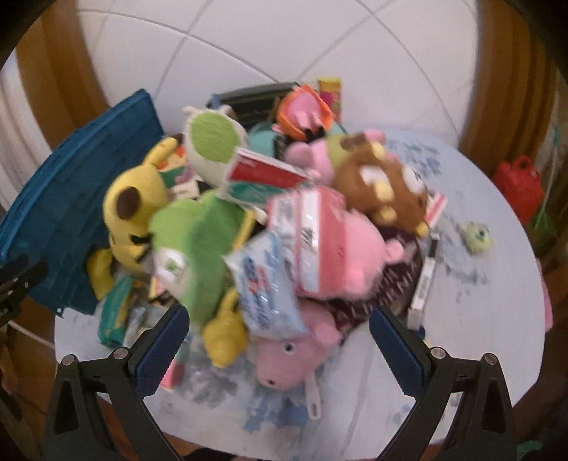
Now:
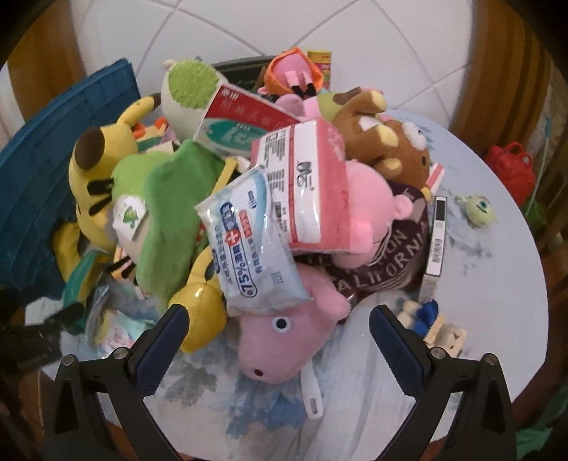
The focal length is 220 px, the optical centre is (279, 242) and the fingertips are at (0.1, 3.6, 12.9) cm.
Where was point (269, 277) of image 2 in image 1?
[279, 316]
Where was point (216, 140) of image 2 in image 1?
[237, 197]
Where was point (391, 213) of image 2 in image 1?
[382, 259]
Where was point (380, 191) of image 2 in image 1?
[373, 242]
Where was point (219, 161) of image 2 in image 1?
[240, 210]
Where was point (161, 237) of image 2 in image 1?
[198, 283]
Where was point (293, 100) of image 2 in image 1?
[303, 150]
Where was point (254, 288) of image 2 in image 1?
[268, 324]
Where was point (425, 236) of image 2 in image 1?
[415, 273]
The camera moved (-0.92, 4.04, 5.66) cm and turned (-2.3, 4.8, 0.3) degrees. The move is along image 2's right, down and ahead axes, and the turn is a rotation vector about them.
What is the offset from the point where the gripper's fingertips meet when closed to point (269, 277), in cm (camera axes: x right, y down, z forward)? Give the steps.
Match in image 1: (279, 316)
Lens distortion: too large to triangulate
Estimated depth ≈ 14.9 cm
Right of the camera = (x - centre x) · depth / focal length = (269 - 279) · 14.9 / 220 = -0.7 cm
Down from the camera = (y - centre y) · depth / focal length = (277 - 242) · 14.9 / 220 = 2.4 cm
From the fingertips = (right, down, depth) - fingertips = (-0.7, 2.4, 14.9) - (0.1, 3.6, 12.9) = (-0.8, -1.2, 2.0) cm
Between the fingers? no
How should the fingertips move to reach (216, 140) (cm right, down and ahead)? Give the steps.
Match in image 1: (237, 197)
Lens distortion: too large to triangulate
Estimated depth ≈ 20.8 cm
Right of the camera ≈ -6.7 cm
Down from the camera ≈ -10.8 cm
From the fingertips = (right, down, depth) - fingertips = (-6.7, -10.8, 20.8) - (0.1, 3.6, 12.9) = (-6.8, -14.4, 7.9) cm
Between the fingers? no
